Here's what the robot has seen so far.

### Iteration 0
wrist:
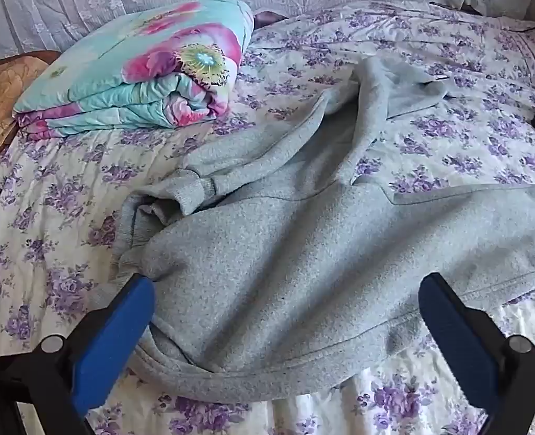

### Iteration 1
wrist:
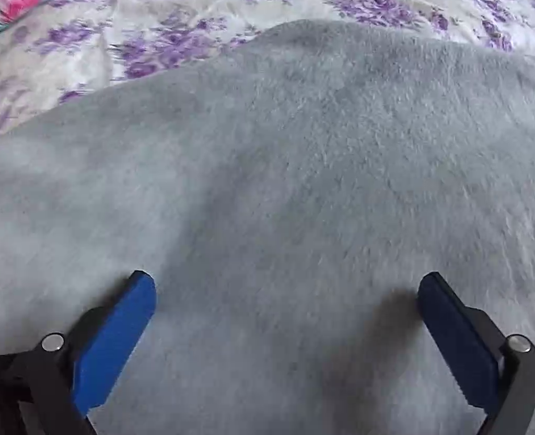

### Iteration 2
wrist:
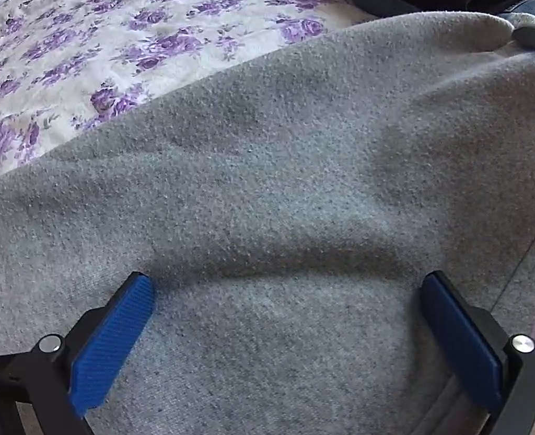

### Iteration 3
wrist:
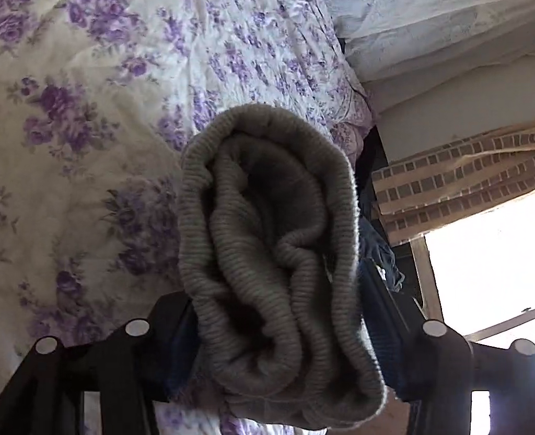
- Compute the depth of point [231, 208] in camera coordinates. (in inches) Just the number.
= 4.2
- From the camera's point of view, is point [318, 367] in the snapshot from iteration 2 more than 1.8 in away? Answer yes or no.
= Yes.
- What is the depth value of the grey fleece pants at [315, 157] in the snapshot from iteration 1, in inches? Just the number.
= 5.0
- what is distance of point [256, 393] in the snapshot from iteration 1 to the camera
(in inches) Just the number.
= 3.8
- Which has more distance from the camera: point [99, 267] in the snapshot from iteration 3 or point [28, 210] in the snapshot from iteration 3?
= point [99, 267] in the snapshot from iteration 3
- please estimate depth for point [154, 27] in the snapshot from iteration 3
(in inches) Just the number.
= 8.6
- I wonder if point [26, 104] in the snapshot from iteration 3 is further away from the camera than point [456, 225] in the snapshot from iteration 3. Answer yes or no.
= No.
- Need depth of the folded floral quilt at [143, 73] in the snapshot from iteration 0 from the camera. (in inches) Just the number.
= 17.0
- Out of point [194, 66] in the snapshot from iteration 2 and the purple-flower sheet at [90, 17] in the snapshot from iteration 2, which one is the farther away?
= purple-flower sheet at [90, 17] in the snapshot from iteration 2
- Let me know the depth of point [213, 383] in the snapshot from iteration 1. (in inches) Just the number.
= 3.8
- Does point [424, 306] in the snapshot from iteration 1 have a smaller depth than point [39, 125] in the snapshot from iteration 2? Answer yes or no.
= Yes.
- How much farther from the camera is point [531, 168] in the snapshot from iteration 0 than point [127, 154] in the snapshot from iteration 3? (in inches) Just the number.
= 7.9
